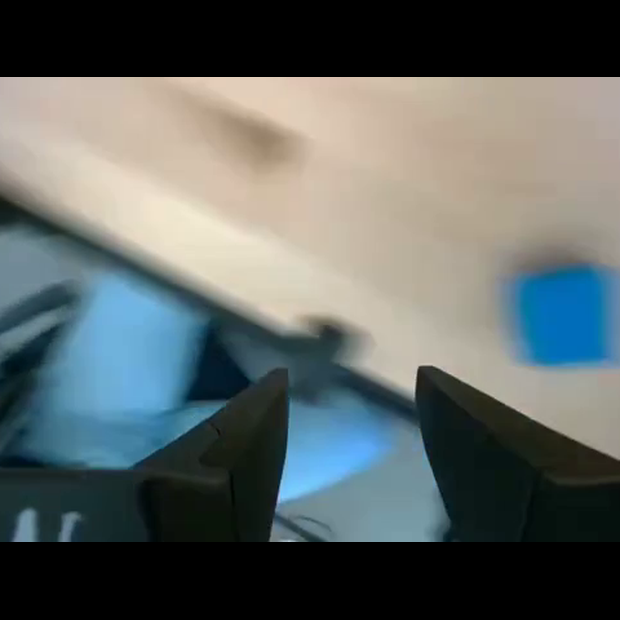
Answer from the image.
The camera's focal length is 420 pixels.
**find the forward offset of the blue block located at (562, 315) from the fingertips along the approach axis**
1.7 in.

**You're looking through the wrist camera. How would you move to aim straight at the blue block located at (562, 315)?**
Right 3.1 in, up 0.1 in.

